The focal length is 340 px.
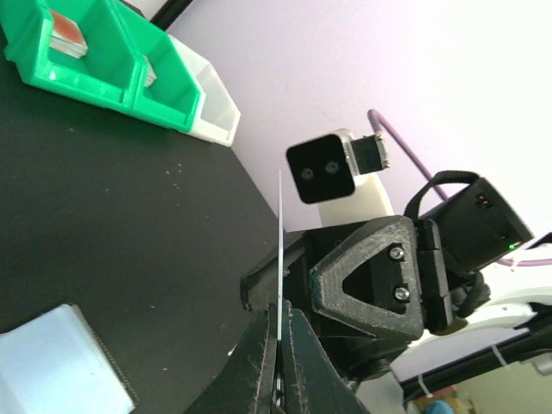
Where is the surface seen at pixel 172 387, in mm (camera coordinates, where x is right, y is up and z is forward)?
(-94, -161, 303)

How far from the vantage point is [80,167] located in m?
0.363

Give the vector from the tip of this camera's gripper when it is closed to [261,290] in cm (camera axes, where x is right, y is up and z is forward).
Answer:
(-0.8, -0.5, 6.5)

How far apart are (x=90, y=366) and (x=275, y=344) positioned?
0.240m

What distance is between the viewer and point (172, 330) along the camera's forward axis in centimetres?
33.8

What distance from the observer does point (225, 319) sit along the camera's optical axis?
41.1cm

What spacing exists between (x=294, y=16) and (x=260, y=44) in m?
0.093

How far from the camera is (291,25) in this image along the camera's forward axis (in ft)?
2.358

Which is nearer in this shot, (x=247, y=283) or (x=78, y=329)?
(x=247, y=283)

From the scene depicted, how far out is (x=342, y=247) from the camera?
0.518ft

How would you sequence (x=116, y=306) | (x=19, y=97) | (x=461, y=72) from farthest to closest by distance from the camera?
(x=461, y=72) > (x=19, y=97) > (x=116, y=306)

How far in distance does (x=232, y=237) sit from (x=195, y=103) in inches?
8.78

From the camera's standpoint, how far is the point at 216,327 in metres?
0.392

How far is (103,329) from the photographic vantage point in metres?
0.283

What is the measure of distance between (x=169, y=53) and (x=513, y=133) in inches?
24.49

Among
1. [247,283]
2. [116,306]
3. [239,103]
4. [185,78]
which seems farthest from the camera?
[239,103]

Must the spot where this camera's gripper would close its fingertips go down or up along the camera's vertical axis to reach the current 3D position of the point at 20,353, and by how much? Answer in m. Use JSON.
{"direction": "down", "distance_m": 0.061}

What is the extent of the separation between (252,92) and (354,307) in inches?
27.45

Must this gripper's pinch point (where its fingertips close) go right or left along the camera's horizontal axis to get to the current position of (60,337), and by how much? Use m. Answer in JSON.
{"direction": "left", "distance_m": 0.157}

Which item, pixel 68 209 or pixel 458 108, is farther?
pixel 458 108

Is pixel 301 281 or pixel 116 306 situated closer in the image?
pixel 301 281

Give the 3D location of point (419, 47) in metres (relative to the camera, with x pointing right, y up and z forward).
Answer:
(0.272, 0.308, 0.639)

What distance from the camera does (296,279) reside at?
0.676 feet

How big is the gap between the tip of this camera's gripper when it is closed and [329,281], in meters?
0.049

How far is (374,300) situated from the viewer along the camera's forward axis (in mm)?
178

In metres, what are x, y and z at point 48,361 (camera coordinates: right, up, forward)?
(-0.156, -0.104, 0.229)

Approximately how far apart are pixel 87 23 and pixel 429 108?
592 mm
